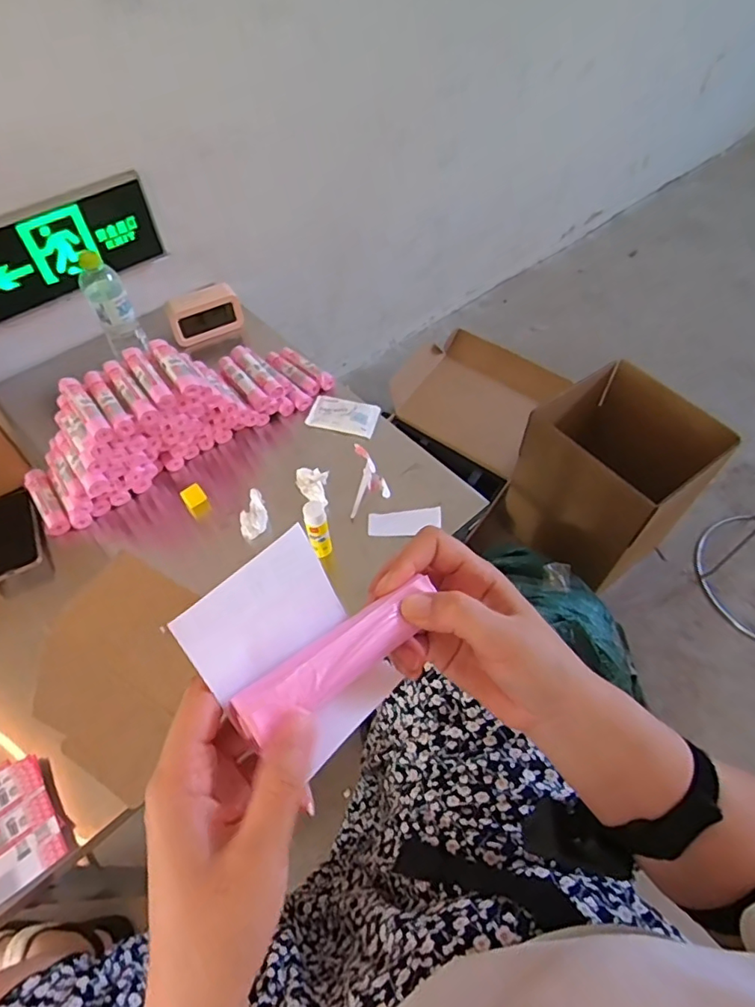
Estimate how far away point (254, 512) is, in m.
0.810
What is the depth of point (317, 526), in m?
0.737
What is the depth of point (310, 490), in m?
0.838
